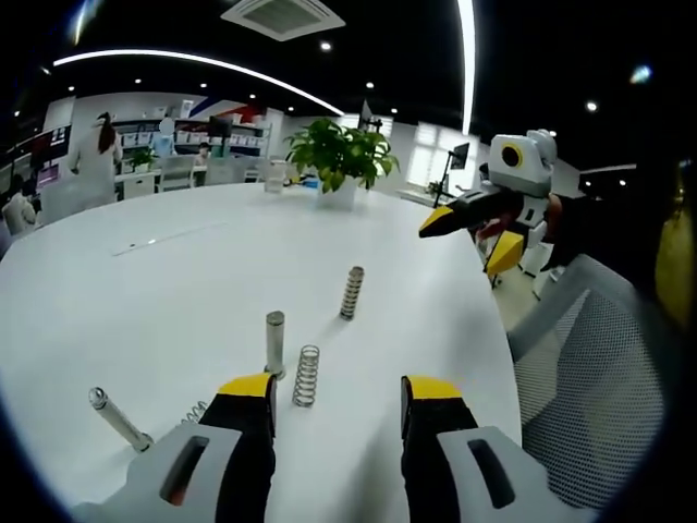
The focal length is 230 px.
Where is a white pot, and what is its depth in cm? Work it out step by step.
Location: (340, 198)
Opposite edges: (318, 193), (355, 193)
Size in the image = 355 - 318 = 37 px
Physical size: about 13.2 cm
Distance = focal length * physical size / size in the image = 230 * 13.2 / 37 = 82.1 cm
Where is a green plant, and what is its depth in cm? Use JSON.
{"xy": [340, 151], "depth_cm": 67.6}
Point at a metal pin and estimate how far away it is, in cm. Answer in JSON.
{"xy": [274, 367], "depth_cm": 15.4}
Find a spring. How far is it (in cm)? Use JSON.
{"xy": [356, 272], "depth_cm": 22.4}
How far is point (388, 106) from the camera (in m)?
4.20
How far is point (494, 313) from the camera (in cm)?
31.5
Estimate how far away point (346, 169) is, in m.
0.71
